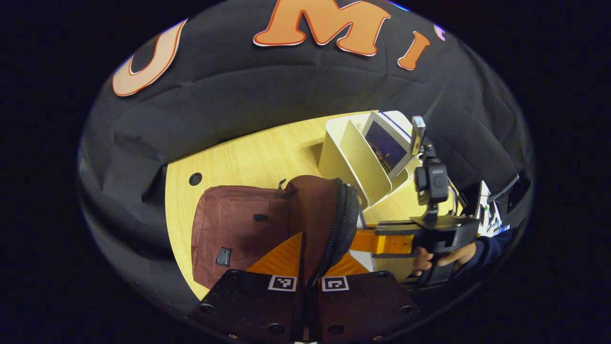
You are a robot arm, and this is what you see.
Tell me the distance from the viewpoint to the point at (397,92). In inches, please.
19.0 in
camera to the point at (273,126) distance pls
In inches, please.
23.0 in
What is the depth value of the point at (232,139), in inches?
21.4 in
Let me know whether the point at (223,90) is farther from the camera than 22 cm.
Yep
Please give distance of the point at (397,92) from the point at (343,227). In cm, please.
70.4 cm
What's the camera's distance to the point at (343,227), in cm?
10.6 cm
